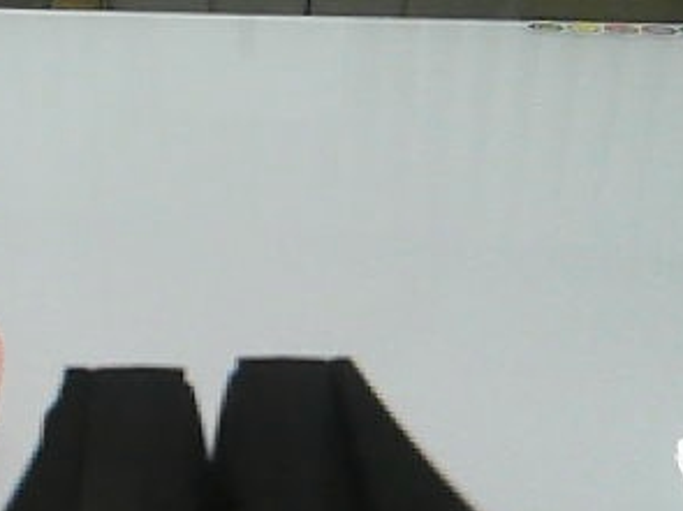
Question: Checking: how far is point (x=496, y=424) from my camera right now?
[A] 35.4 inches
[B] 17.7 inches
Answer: [B] 17.7 inches

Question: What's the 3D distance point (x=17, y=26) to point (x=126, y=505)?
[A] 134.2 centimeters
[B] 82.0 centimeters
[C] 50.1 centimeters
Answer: [B] 82.0 centimeters

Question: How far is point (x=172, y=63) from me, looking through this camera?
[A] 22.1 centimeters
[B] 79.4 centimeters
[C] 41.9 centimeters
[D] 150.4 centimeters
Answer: [B] 79.4 centimeters

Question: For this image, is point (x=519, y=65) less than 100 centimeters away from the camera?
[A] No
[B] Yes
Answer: [B] Yes

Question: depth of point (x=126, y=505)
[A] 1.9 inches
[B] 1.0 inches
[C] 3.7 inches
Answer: [C] 3.7 inches

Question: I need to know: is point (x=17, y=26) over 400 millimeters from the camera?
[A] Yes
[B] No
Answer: [A] Yes

